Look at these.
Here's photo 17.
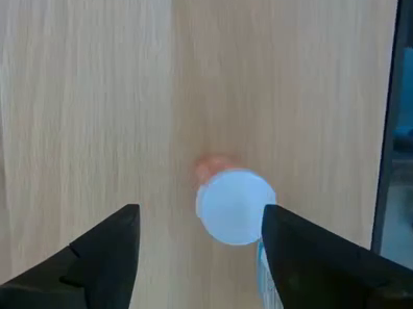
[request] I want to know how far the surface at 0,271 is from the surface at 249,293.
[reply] Roughly 0.168 metres.
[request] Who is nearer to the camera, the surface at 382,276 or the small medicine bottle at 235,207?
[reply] The surface at 382,276.
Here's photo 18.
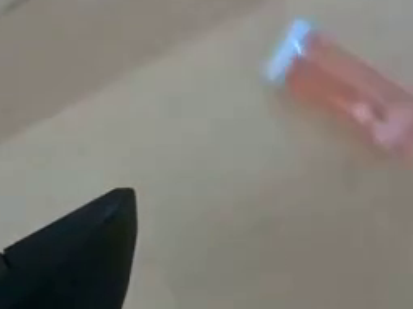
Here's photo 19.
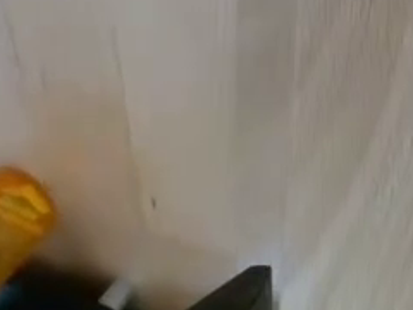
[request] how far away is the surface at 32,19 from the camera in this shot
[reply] Roughly 0.234 metres.
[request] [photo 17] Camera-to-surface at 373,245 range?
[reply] Roughly 0.206 metres.
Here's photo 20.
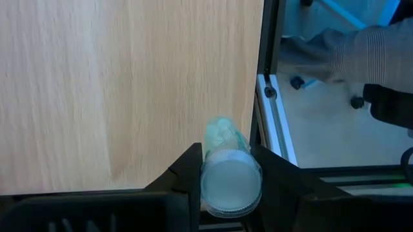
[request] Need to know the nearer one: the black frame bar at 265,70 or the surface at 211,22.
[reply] The surface at 211,22.
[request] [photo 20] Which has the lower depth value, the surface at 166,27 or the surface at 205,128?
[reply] The surface at 166,27.
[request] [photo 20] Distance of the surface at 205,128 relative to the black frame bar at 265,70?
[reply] Roughly 0.083 metres.
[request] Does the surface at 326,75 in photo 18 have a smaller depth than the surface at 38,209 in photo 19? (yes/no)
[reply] Yes.
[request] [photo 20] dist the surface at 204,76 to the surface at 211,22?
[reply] Roughly 0.037 metres.
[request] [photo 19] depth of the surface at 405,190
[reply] Roughly 0.153 metres.
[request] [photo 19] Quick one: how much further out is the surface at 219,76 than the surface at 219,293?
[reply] Roughly 0.119 metres.
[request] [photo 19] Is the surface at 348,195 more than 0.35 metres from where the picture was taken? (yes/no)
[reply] No.
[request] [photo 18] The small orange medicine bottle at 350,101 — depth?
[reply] Roughly 0.206 metres.
